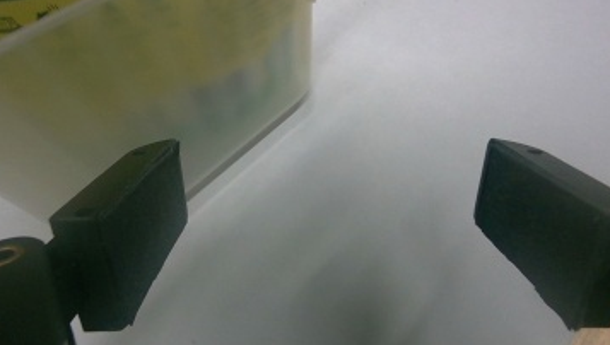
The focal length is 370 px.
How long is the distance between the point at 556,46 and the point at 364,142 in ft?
0.411

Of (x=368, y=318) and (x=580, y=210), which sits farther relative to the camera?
(x=368, y=318)

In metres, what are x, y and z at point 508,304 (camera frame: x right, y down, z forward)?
(0.068, 0.045, 0.124)

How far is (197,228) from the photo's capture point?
0.153m

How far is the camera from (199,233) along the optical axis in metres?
0.152

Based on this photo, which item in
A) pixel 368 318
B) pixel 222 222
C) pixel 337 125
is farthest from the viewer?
pixel 337 125

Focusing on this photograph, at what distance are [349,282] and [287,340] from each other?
2.9 centimetres

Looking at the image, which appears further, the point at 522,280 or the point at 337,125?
the point at 337,125

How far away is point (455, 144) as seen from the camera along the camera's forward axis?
166 millimetres

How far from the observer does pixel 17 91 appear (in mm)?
89

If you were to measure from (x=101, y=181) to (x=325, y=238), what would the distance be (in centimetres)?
8.6

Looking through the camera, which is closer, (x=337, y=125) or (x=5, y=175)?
(x=5, y=175)

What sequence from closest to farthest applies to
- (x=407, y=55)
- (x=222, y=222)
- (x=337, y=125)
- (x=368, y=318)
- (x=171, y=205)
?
(x=171, y=205) → (x=368, y=318) → (x=222, y=222) → (x=337, y=125) → (x=407, y=55)

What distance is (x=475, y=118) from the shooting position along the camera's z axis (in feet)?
0.572

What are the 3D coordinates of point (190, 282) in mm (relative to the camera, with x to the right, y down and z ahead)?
(-43, 41, 139)

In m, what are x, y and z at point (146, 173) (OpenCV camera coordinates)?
(-0.036, 0.000, 0.084)

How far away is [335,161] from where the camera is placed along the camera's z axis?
0.549 ft

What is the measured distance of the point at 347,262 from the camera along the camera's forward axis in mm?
138

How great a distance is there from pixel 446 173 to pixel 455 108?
1.59 inches

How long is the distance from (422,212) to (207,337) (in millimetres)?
92

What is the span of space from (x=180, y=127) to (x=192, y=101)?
0.43 inches

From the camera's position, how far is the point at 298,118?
0.186 metres

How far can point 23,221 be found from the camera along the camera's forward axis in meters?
0.167
